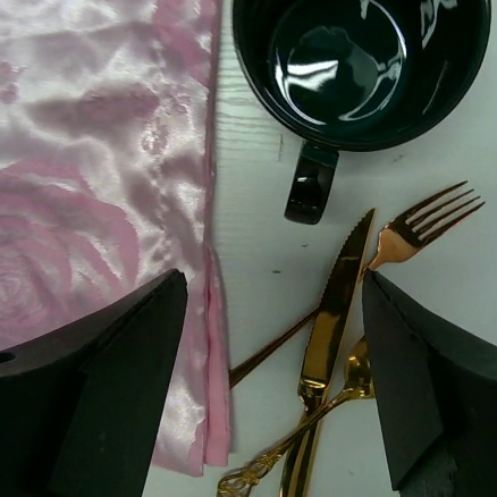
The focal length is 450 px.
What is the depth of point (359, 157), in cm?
24.1
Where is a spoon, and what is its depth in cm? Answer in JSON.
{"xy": [348, 389], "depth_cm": 26.5}
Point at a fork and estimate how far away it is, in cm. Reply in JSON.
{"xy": [417, 230], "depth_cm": 24.8}
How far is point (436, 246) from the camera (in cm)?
25.0
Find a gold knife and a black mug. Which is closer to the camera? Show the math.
Gold knife: pixel (331, 338), depth ≈ 25.6 cm
Black mug: pixel (360, 43), depth ≈ 22.9 cm
Comparison: 22.9 < 25.6
Answer: black mug
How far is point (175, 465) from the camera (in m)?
0.259
